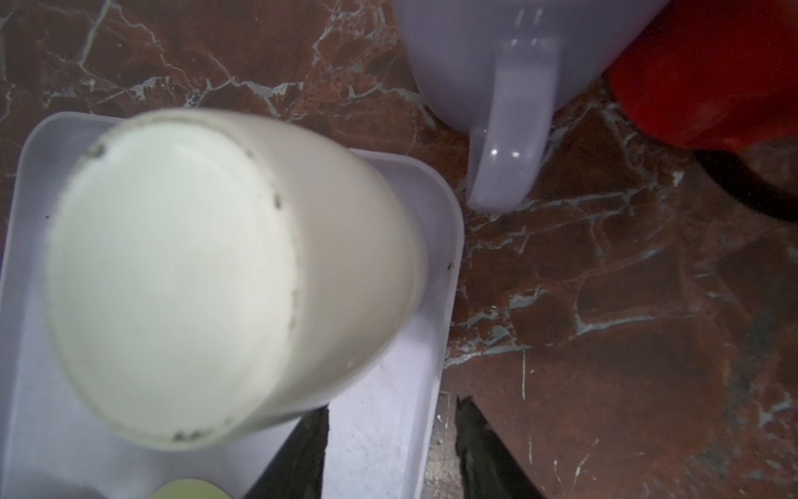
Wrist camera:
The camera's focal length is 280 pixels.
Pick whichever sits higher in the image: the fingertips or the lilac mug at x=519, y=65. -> The lilac mug at x=519, y=65 is higher in the image.
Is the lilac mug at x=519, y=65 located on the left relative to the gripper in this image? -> no
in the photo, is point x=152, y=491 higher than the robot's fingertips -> No.
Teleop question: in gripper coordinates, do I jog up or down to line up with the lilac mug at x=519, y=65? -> In gripper coordinates, pointing straight at the lilac mug at x=519, y=65 requires the gripper to move up.
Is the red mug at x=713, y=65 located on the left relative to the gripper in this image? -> no
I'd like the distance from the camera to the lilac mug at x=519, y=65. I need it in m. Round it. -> The camera is 0.07 m from the lilac mug at x=519, y=65.
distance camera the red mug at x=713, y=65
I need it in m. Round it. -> The red mug at x=713, y=65 sits about 0.09 m away.
